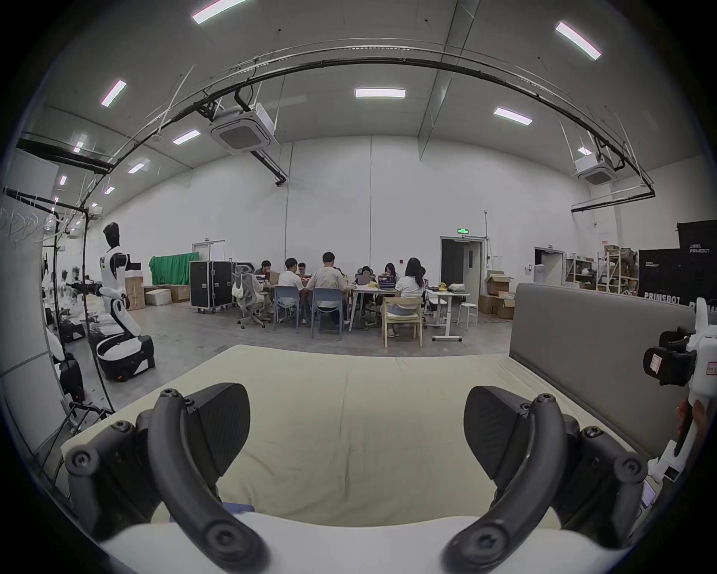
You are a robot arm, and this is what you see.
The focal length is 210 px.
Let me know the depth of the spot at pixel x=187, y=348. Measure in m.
Roughly 2.208m.
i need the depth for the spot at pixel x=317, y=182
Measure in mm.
Roughly 5803mm.
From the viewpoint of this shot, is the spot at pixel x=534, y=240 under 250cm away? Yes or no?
No.
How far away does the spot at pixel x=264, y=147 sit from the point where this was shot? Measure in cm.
Roughly 299.2cm.
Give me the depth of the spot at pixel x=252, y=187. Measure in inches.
Roughly 233.1in.
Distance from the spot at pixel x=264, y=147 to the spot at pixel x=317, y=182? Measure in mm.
Roughly 2922mm.
